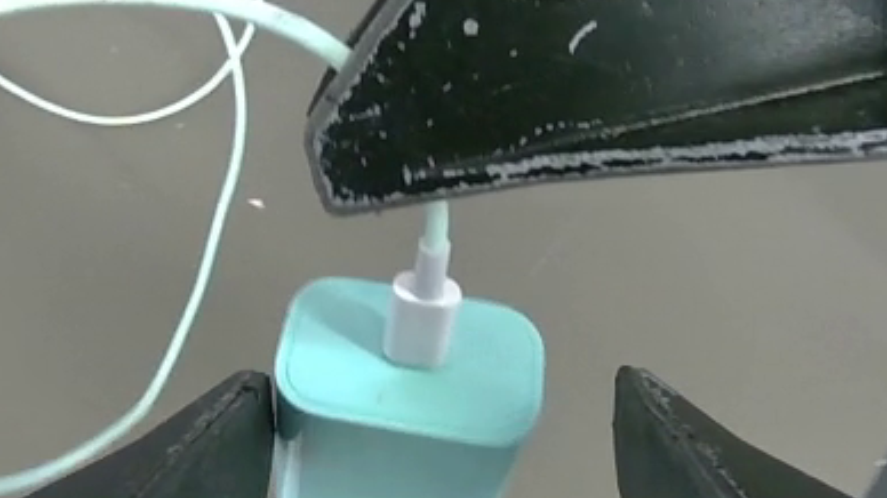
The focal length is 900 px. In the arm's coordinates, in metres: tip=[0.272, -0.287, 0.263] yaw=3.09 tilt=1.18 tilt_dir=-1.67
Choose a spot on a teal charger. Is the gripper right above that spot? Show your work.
Teal charger: pixel (401, 453)
Where the gripper would land: (440, 392)
Error right in the image ≈ -0.006 m
Error up in the image ≈ -0.011 m
Image right, in the arm's axes = (cos(yaw), sin(yaw)) = (cos(3.09), sin(3.09)) = (-0.999, 0.052)
Image up, in the arm's axes = (-sin(yaw), cos(yaw)) = (-0.052, -0.999)
Move = error right × image right + error up × image up = -0.006 × (-0.999, 0.052) + (-0.011) × (-0.052, -0.999) = (0.007, 0.011) m
Goal = tip + move = (0.272, -0.287) + (0.007, 0.011) = (0.279, -0.276) m
Length of the move = √(0.007² + 0.011²) = 0.013 m
Lined up (within 0.02 m)? 0.013 < 0.02, so yes
